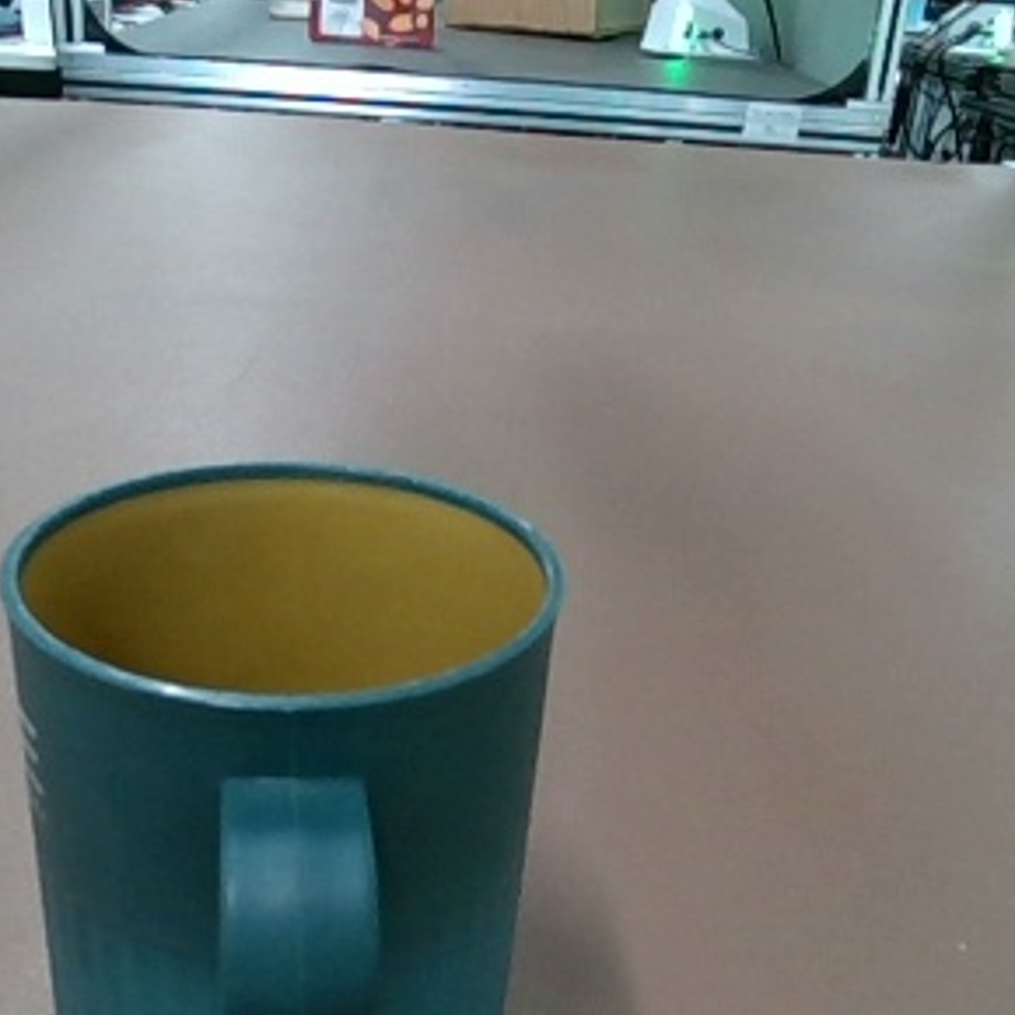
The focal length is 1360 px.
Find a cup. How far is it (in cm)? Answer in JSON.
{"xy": [281, 666], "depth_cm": 24.1}
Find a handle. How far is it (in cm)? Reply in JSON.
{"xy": [295, 834], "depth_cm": 16.0}
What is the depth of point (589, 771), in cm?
32.8
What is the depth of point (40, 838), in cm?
19.8
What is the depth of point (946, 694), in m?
0.38
